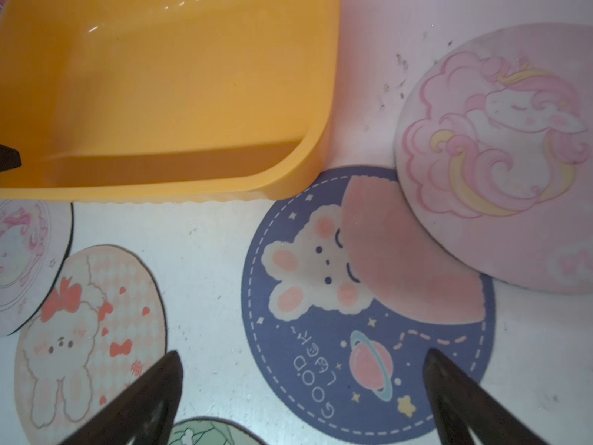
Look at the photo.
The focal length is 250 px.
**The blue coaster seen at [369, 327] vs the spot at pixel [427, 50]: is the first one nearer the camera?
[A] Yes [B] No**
[A] Yes

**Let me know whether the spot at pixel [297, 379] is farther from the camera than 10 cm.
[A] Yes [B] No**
[A] Yes

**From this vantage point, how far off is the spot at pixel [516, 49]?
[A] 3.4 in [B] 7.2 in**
[B] 7.2 in

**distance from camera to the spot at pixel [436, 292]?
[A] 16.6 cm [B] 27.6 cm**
[A] 16.6 cm

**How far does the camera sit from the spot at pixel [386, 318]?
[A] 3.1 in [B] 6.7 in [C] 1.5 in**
[B] 6.7 in

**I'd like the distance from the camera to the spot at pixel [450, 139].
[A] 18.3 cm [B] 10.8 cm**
[A] 18.3 cm

